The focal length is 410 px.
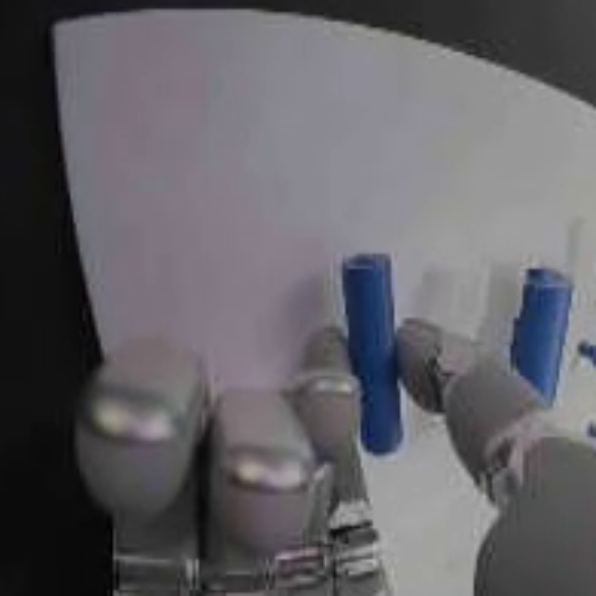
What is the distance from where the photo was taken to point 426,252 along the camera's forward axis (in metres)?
0.149

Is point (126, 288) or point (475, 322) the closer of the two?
point (126, 288)

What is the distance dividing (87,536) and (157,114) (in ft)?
0.308

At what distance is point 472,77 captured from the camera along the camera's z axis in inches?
5.75

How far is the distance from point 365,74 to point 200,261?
67mm

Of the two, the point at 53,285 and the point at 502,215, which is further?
the point at 502,215

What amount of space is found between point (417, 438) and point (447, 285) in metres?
0.054

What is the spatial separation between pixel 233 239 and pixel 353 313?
0.039 m

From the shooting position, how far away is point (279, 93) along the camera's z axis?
0.114 meters

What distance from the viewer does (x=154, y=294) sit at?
106 millimetres

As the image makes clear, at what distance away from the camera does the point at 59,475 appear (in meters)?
0.104

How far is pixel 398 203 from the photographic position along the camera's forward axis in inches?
5.48

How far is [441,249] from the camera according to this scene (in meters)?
0.152

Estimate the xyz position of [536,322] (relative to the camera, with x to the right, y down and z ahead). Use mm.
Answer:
(99, 4, 155)

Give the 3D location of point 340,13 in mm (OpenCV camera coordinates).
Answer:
(9, -69, 119)

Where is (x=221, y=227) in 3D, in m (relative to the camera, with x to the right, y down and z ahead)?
(-0.020, -0.015, 0.113)

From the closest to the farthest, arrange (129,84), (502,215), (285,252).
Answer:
(129,84), (285,252), (502,215)

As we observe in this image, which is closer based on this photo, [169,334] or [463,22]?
[169,334]

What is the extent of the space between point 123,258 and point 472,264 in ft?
0.423

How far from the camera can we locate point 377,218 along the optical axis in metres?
0.136

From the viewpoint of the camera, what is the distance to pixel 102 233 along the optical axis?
0.099 metres

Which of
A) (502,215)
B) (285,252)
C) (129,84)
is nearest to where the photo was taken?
(129,84)
